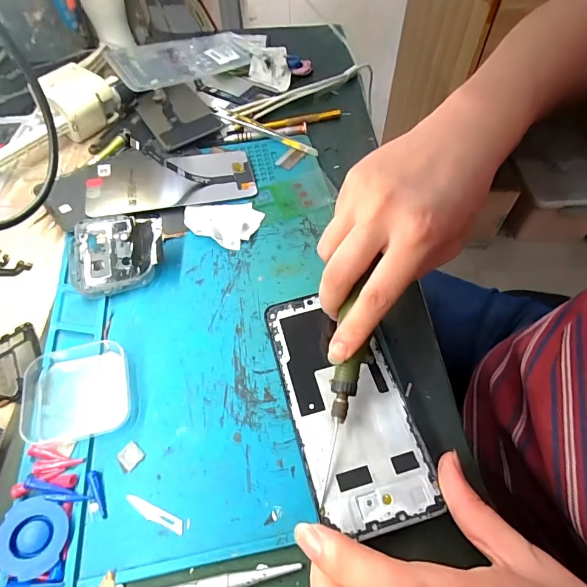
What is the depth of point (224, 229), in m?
0.348
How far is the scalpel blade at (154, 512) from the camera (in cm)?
22.0
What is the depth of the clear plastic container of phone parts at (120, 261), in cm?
31.8
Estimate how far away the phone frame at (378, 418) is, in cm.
25.3
